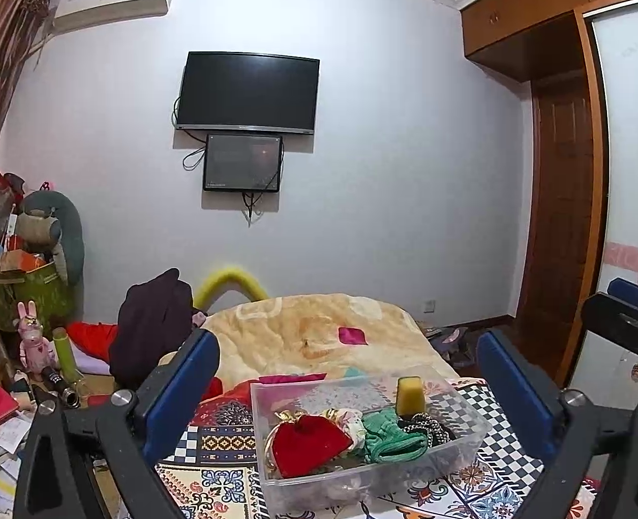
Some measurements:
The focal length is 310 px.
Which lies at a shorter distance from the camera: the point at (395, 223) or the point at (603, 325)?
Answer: The point at (603, 325) is nearer the lens.
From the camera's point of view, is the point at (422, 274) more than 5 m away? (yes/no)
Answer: no
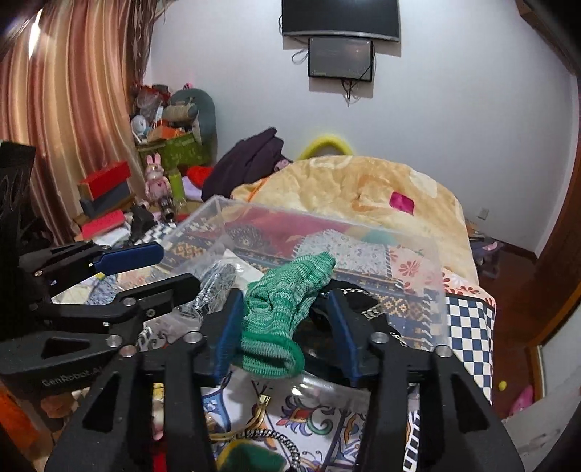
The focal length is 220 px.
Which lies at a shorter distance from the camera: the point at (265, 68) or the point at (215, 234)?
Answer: The point at (215, 234) is nearer the lens.
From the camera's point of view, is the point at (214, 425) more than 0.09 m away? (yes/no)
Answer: yes
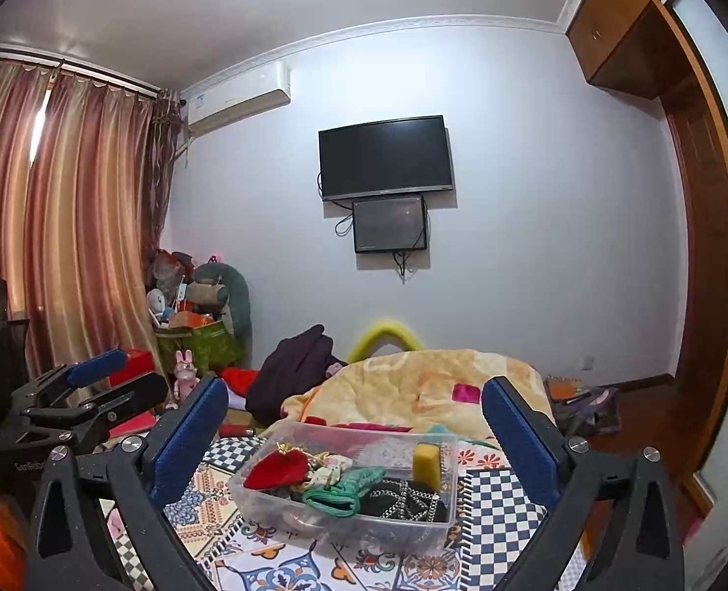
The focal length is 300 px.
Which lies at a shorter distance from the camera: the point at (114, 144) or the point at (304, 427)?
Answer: The point at (304, 427) is nearer the lens.
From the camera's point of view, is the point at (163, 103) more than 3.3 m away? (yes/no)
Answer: no
